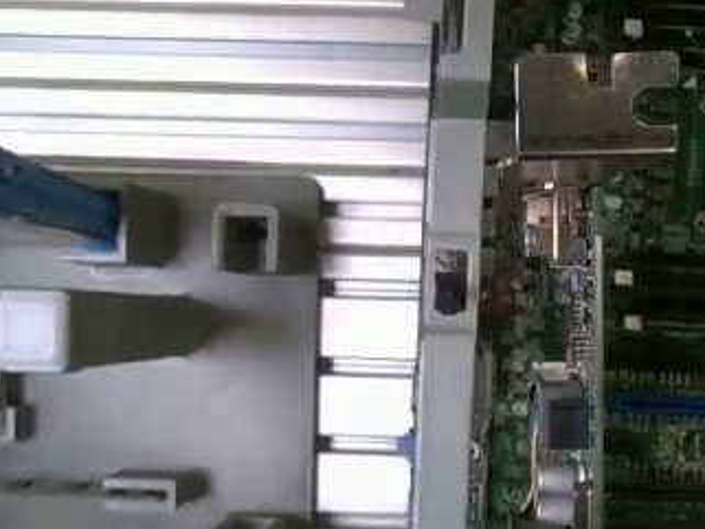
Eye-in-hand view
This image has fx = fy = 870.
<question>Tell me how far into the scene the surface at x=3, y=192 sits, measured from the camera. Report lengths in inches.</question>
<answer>13.0 inches</answer>
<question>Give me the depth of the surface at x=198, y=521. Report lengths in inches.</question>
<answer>17.2 inches</answer>
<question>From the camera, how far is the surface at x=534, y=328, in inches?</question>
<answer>15.9 inches</answer>
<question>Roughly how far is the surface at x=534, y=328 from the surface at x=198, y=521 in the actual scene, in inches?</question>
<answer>7.6 inches</answer>
